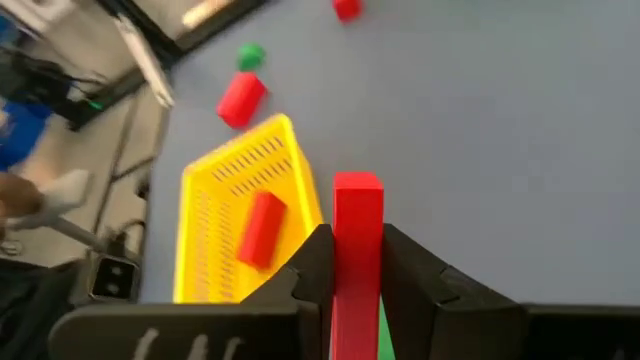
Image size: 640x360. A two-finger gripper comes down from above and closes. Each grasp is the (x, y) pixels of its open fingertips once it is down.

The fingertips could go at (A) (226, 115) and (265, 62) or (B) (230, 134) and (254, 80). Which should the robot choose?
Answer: B

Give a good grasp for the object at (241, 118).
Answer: [[229, 136], [270, 78]]

